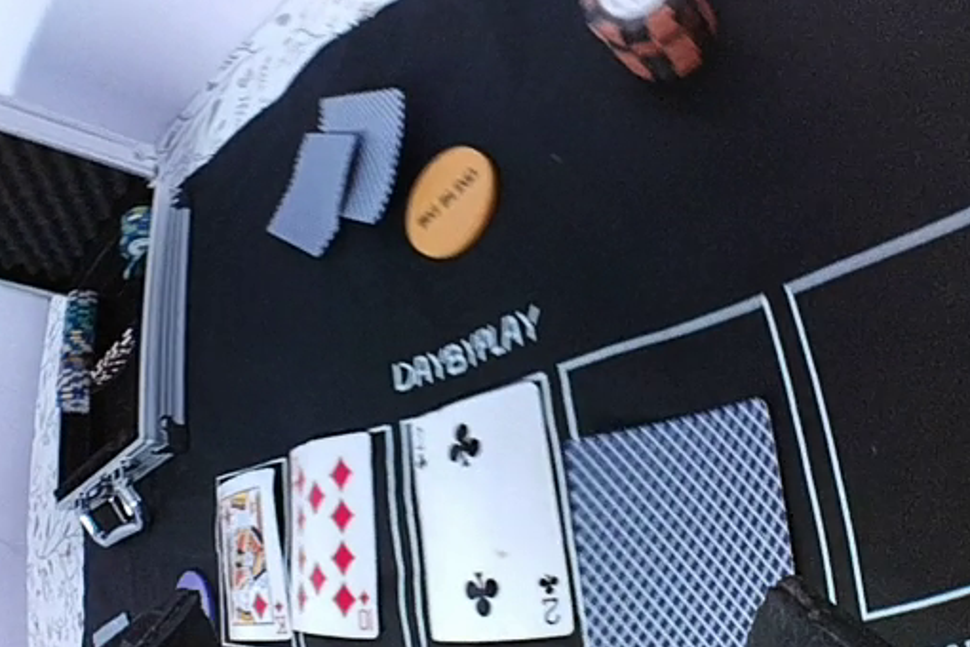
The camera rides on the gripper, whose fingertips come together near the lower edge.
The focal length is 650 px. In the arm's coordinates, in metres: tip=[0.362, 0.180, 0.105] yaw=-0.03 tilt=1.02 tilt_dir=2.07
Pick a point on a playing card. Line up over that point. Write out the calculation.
Playing card: pixel (497, 575)
Going straight down, the gripper lands at: (703, 579)
Gap right in the image: about -0.070 m
Gap up in the image: about 0.004 m
Image right, in the arm's axes = (cos(yaw), sin(yaw)) = (cos(-0.03), sin(-0.03)) = (1.000, -0.030)
Image up, in the arm's axes = (-sin(yaw), cos(yaw)) = (0.030, 1.000)
Move = gap right * image right + gap up * image up = -0.070 * (1.000, -0.030) + 0.004 * (0.030, 1.000) = (-0.070, 0.006) m
New position = tip + move = (0.362, 0.180) + (-0.070, 0.006) = (0.292, 0.186) m
Length of the move = sqrt((-0.070)^2 + 0.006^2) = 0.070 m
Lined up before moving (within 0.02 m)? 0.070 >= 0.02, so no
